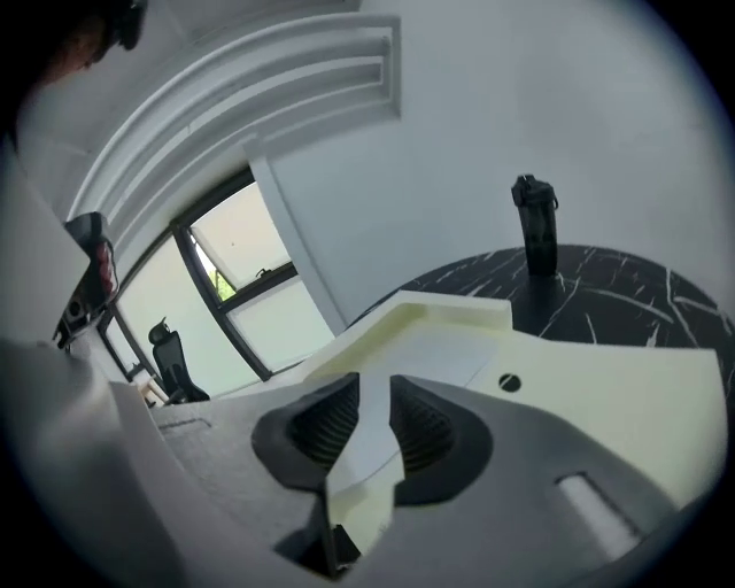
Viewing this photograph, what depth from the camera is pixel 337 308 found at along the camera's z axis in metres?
1.19

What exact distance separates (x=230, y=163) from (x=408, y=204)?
52.83 inches

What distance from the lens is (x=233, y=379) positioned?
1506 millimetres

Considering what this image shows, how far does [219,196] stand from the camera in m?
1.04

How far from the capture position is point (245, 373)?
151.5 centimetres

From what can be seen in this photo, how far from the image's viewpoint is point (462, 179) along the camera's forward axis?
0.82 metres

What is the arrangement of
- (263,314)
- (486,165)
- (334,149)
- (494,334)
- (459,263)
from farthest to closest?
1. (263,314)
2. (334,149)
3. (486,165)
4. (459,263)
5. (494,334)

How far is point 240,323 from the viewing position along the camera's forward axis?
139.1cm

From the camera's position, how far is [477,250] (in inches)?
38.97

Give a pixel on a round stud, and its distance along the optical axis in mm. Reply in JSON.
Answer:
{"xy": [509, 383], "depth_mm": 166}

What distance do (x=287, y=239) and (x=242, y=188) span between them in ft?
2.44

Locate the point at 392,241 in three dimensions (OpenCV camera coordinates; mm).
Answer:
(141, -326, 1172)

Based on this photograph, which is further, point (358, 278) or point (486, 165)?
point (358, 278)

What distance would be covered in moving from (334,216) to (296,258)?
0.37 metres

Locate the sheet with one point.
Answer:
[432, 350]

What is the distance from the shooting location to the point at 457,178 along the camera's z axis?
844 mm

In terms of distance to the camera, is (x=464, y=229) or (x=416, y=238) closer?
(x=464, y=229)

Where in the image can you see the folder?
[620, 392]

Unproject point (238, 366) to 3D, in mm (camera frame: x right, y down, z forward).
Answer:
(-1407, 824, 1477)

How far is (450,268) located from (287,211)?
0.98m
